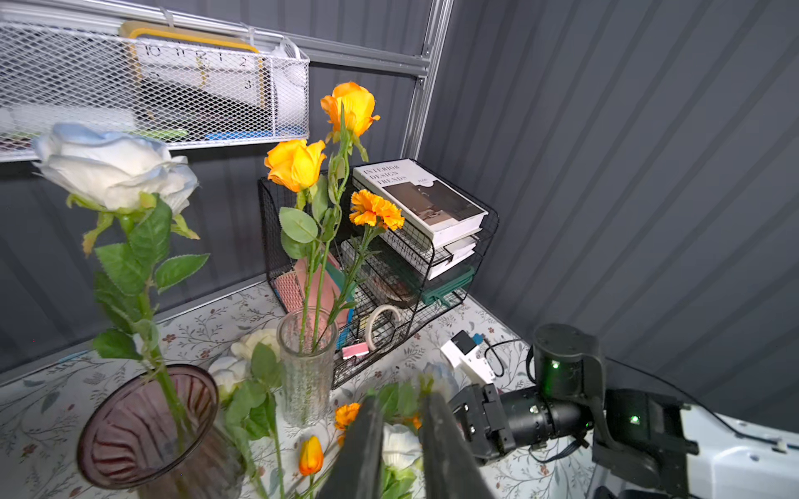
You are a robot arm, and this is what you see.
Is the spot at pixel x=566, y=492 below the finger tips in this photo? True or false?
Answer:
true
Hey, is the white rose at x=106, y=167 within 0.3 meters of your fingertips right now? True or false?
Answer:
true
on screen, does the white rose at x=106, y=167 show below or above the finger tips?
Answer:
above
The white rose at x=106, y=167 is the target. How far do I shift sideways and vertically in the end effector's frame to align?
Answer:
left by 0.207 meters; up by 0.047 meters
